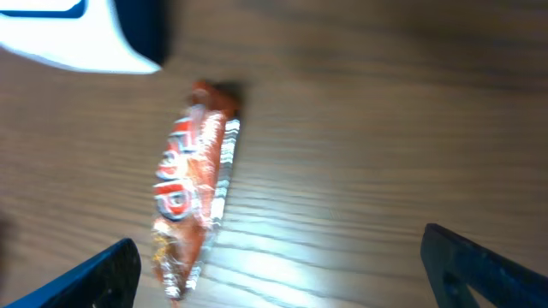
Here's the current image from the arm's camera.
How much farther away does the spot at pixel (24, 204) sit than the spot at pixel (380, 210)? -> Around 6.3 centimeters deeper.
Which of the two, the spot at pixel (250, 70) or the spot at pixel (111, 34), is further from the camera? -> The spot at pixel (250, 70) sits farther back.
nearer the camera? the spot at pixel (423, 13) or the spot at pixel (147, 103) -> The spot at pixel (423, 13) is in front.
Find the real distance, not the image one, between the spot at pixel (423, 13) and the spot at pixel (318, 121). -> Roughly 9.5 centimeters in a straight line.
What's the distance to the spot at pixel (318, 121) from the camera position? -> 20.0 centimeters.
